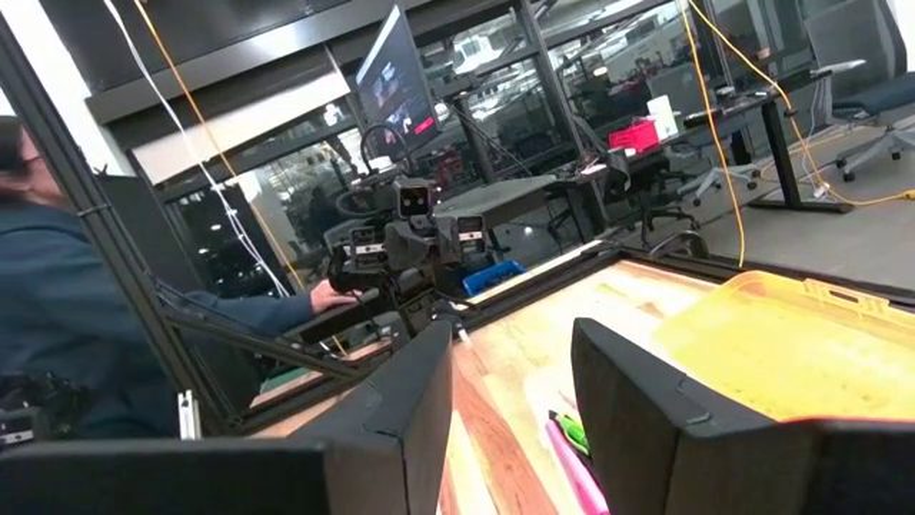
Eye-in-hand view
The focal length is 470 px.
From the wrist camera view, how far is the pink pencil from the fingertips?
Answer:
Approximately 31 cm.
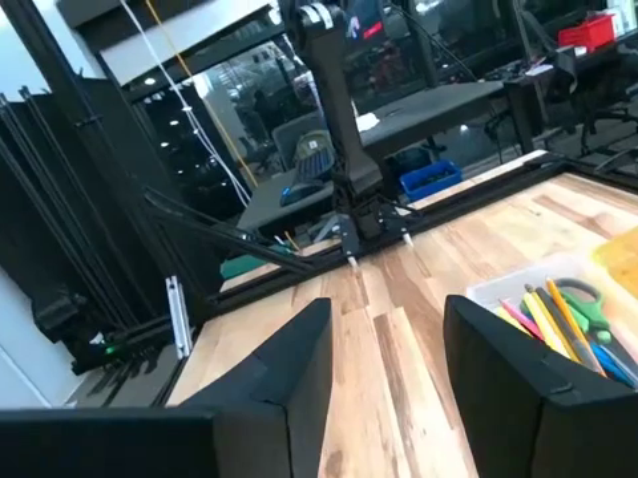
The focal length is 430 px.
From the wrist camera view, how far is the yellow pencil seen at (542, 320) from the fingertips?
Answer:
Approximately 35 cm.
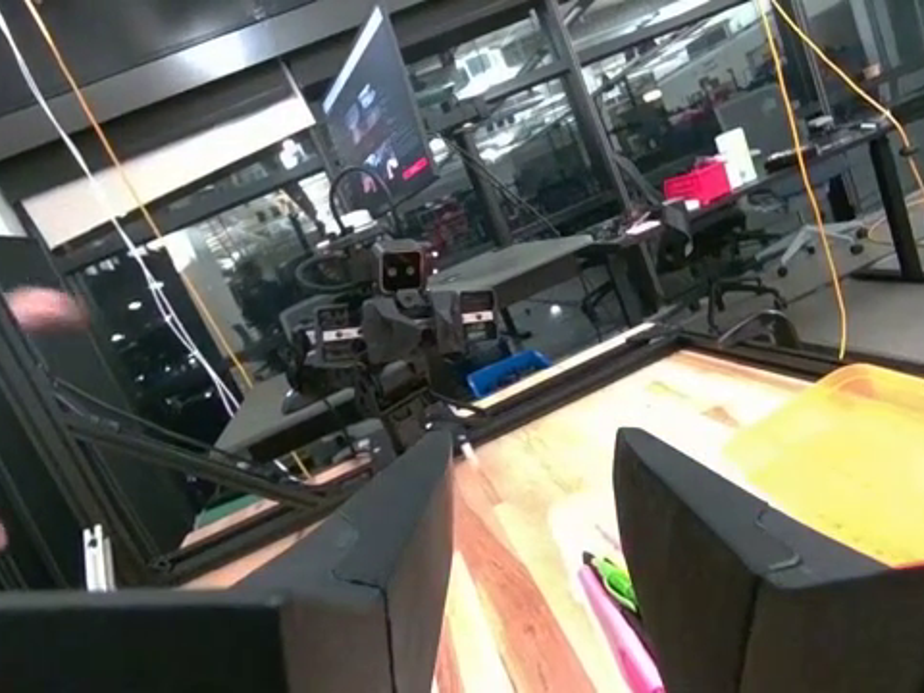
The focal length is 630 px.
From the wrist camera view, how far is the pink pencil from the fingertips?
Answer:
Approximately 33 cm.
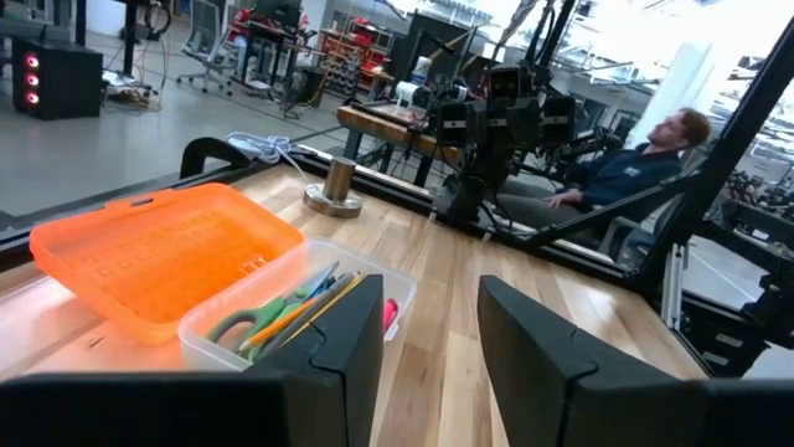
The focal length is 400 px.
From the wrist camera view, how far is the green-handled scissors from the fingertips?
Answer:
Approximately 26 cm.
